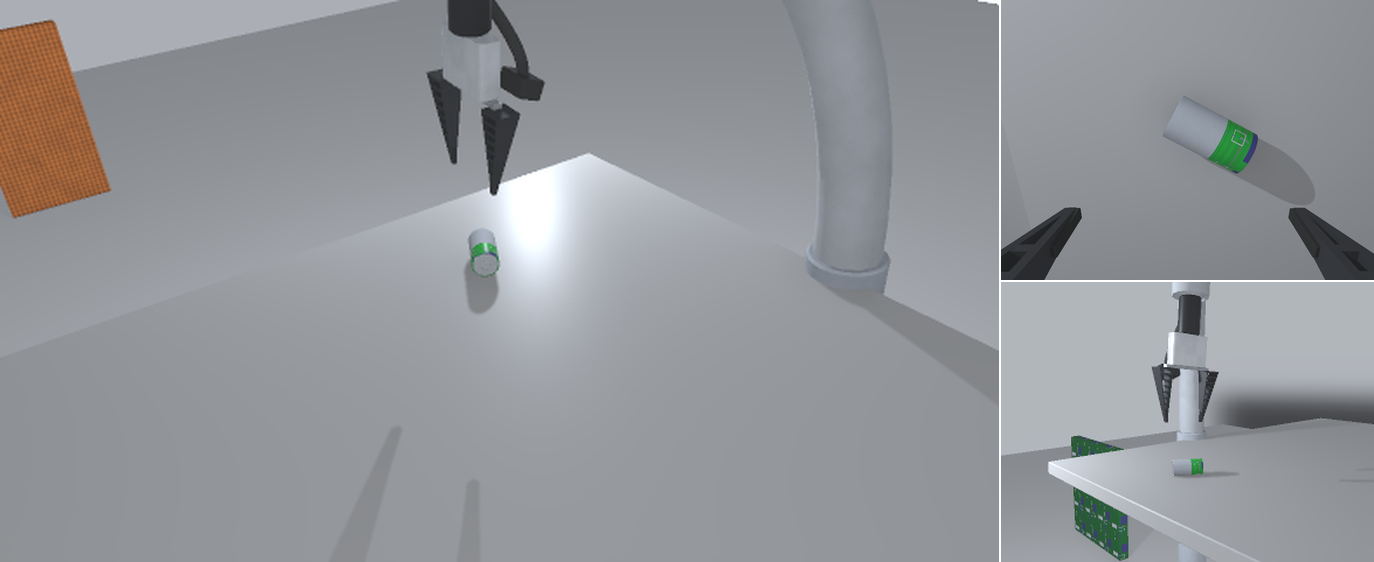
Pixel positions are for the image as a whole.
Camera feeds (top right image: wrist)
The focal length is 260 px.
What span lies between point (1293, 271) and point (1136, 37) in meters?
0.250

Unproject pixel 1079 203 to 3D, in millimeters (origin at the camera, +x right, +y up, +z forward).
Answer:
(-100, -59, 241)

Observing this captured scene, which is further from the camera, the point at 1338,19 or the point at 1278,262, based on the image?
the point at 1278,262

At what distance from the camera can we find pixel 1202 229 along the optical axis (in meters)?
0.239

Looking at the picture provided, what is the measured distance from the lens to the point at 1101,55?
0.194 metres

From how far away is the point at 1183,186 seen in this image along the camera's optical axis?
0.741 ft

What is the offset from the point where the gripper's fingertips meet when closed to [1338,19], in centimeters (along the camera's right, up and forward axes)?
(10.1, 10.9, 7.1)

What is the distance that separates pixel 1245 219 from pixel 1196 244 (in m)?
0.053

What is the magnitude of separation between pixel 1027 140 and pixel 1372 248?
31.7 centimetres

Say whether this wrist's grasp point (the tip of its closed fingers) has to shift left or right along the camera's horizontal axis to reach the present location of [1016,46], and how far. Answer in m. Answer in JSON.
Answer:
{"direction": "left", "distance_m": 0.129}

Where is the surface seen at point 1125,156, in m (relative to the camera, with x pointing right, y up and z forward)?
(-0.053, -0.014, 0.220)

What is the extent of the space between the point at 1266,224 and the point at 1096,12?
8.61 inches

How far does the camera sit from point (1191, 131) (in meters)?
0.173

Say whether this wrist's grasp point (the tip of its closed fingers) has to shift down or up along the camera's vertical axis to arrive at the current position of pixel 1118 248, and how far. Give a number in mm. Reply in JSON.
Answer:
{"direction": "down", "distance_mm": 78}

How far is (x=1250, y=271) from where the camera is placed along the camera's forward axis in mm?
251

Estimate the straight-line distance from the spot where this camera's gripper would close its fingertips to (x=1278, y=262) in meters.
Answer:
0.188

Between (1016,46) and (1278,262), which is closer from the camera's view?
(1016,46)

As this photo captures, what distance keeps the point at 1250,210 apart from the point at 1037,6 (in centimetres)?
23.1

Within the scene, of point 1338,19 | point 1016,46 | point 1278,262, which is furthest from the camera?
point 1278,262

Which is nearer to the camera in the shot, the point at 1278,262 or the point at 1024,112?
the point at 1024,112

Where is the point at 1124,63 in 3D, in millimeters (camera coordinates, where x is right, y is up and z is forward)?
(-47, 57, 194)

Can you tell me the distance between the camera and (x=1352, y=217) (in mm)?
222

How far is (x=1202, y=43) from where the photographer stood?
0.607 feet

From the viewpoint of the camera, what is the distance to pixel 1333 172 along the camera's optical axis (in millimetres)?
210

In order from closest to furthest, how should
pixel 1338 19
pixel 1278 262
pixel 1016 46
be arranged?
pixel 1338 19 → pixel 1016 46 → pixel 1278 262

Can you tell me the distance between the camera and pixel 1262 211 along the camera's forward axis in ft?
0.746

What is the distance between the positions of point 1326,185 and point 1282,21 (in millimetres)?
134
